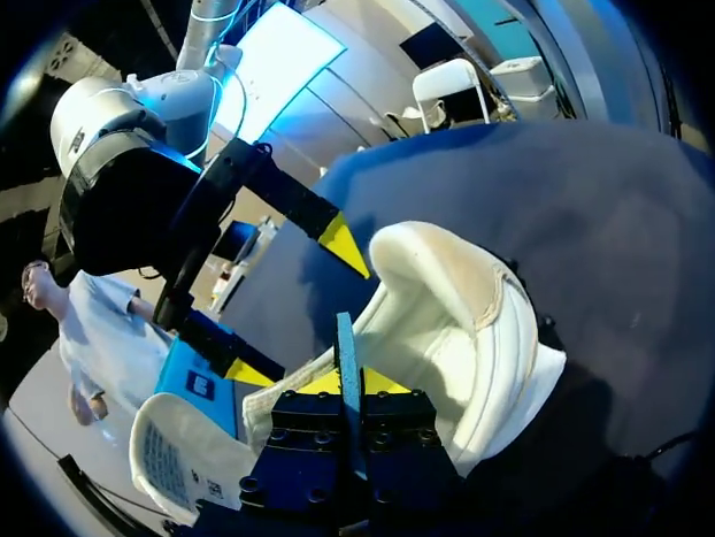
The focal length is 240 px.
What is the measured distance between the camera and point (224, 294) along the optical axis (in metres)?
1.549

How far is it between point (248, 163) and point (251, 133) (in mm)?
1892

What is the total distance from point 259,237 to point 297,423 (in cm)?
163.9

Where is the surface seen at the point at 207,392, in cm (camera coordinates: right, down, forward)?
(-26.8, 22.1, 33.2)

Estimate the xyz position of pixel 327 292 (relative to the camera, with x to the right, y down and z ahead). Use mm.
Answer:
(-43, 34, 344)

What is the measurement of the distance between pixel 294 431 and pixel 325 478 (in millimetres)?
24

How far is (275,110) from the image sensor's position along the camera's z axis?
55.99 inches

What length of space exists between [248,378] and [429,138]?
46.8cm

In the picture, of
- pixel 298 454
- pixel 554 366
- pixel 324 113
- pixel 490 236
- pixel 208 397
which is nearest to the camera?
pixel 298 454

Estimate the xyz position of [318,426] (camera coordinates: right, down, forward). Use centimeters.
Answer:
(-1.3, 5.2, 6.8)

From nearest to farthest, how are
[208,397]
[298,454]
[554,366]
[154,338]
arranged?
1. [298,454]
2. [554,366]
3. [208,397]
4. [154,338]

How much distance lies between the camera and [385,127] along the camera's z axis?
1.749 m

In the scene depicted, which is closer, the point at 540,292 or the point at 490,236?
the point at 540,292

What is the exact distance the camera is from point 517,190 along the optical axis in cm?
19.5

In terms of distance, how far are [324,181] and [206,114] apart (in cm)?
60.6

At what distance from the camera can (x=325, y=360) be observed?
0.378 ft

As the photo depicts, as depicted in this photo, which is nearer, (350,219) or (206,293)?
(350,219)

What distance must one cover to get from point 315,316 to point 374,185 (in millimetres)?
276

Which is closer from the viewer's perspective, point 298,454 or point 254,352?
point 298,454

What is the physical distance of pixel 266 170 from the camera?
0.124 metres

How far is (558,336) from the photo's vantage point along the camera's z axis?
11.0cm

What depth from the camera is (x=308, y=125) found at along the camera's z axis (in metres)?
1.767

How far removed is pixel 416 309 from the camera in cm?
11.9
